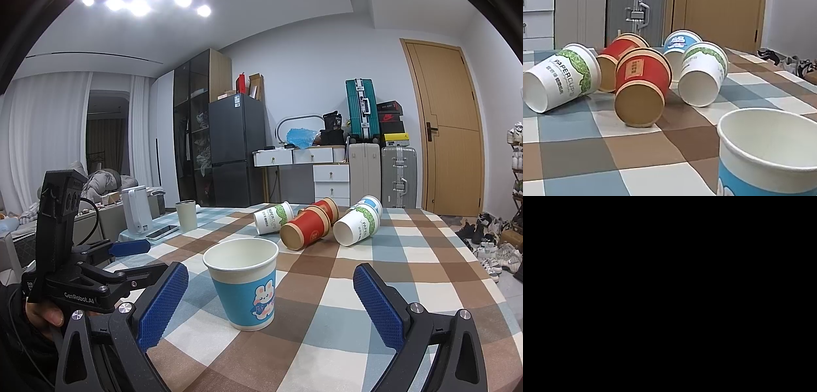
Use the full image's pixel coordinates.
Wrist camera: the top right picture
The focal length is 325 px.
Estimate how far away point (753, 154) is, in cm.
20.5
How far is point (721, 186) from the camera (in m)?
0.174
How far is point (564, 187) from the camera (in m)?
0.250
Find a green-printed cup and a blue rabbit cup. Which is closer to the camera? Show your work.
Green-printed cup: pixel (559, 84), depth ≈ 36.6 cm
Blue rabbit cup: pixel (768, 187), depth ≈ 14.9 cm
Compare the depths: 14.9 < 36.6
Closer to the camera: blue rabbit cup
